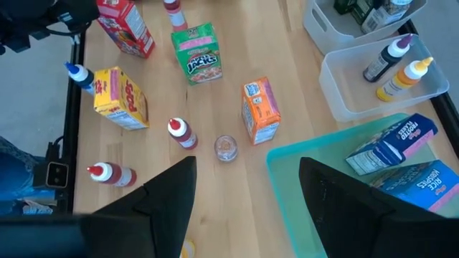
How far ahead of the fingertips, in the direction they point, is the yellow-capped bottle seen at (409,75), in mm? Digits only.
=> 291
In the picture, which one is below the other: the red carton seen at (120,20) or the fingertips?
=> the fingertips
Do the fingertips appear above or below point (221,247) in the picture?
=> above
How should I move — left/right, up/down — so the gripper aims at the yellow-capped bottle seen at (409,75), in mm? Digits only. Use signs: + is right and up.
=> [287, 2]
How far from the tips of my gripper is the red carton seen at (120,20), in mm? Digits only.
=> 429
